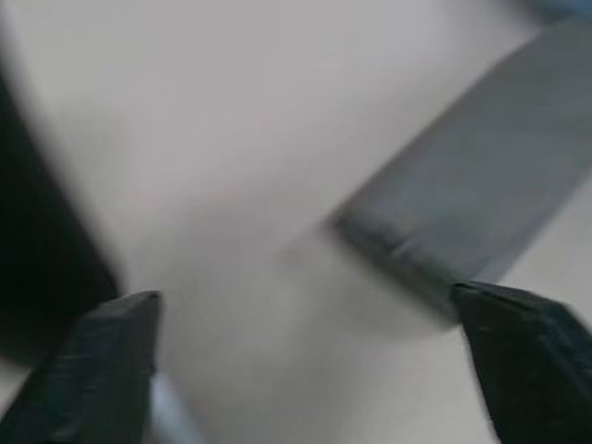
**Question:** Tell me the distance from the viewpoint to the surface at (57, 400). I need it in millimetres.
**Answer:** 59

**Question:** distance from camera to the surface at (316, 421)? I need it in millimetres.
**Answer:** 152

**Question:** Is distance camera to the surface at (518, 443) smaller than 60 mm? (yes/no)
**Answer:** no

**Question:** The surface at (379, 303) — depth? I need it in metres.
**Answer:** 0.176

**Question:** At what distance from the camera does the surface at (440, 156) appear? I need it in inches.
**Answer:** 7.7

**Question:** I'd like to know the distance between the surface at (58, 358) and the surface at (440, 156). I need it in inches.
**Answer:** 6.5

